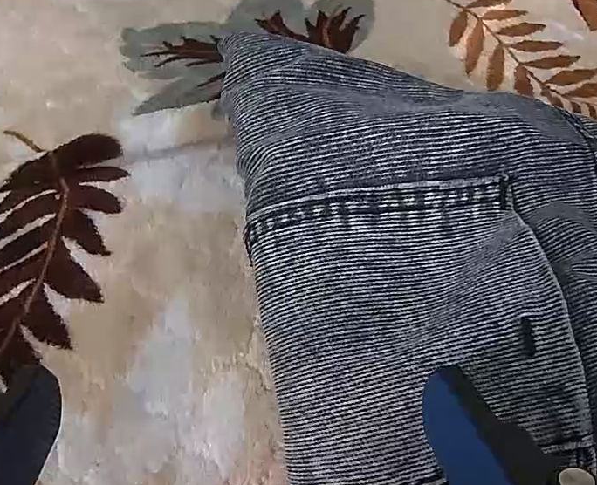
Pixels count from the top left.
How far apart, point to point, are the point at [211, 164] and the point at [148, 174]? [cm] Straight line: 2.7 cm.
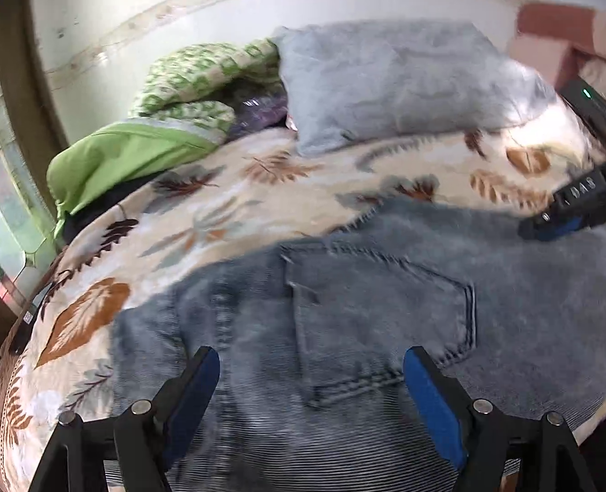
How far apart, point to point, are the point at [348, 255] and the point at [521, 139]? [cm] Straight line: 59.6 cm.
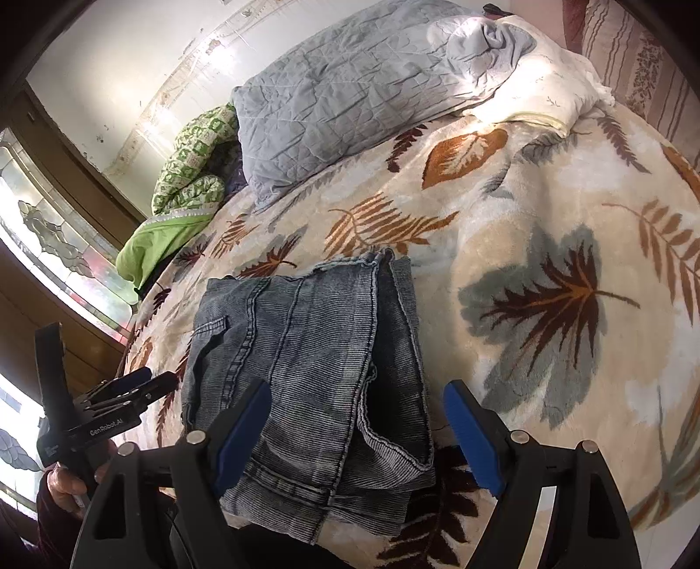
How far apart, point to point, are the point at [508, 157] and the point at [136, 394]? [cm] Straight line: 45.8 cm.
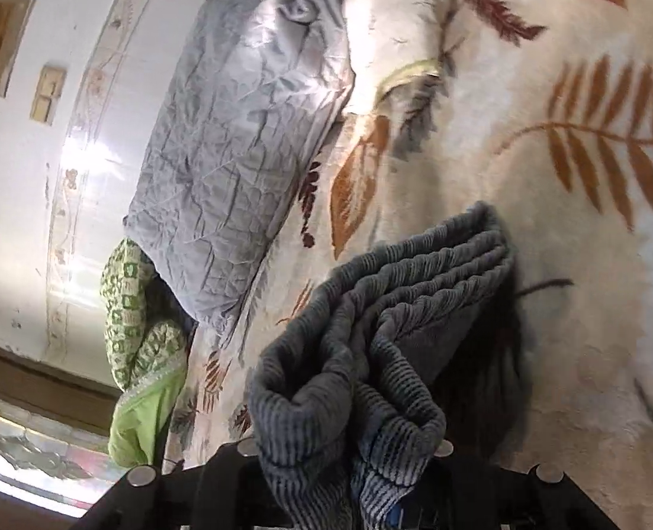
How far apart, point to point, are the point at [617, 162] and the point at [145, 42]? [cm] Straight line: 100.8 cm.
